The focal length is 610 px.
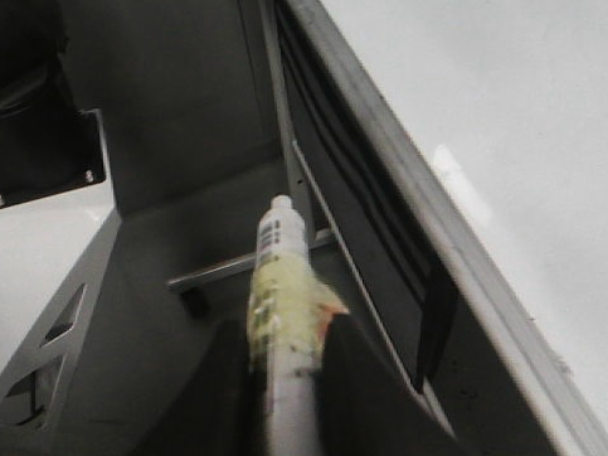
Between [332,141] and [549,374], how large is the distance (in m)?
0.411

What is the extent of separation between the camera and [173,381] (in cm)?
123.1

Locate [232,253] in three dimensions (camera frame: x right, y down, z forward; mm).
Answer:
(-153, 55, 1314)

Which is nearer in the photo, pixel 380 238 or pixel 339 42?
pixel 339 42

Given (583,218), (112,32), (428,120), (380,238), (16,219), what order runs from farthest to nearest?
(112,32)
(380,238)
(16,219)
(428,120)
(583,218)

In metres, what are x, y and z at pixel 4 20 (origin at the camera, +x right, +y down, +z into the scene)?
(-0.185, -0.128, 0.375)

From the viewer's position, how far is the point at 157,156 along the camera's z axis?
1.299 m

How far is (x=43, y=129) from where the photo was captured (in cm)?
43.3

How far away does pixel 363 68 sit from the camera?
0.372 meters

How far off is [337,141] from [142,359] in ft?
2.724

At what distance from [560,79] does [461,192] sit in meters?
0.068

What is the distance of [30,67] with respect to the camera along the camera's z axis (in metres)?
0.403

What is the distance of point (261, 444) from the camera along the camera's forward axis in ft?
0.302

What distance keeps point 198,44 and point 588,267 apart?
3.147 feet

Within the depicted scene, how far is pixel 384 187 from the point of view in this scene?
0.518 metres

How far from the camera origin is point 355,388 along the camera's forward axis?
0.088 m

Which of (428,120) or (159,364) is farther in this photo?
(159,364)

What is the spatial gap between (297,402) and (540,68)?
25.2 centimetres

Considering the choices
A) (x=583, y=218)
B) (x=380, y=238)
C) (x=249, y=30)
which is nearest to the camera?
(x=583, y=218)

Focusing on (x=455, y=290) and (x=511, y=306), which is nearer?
(x=511, y=306)

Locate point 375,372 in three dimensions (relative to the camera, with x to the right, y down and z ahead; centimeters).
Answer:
(1.1, 2.1, 9.3)

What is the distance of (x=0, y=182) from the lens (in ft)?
1.500

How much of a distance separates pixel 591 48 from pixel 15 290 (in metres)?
0.420
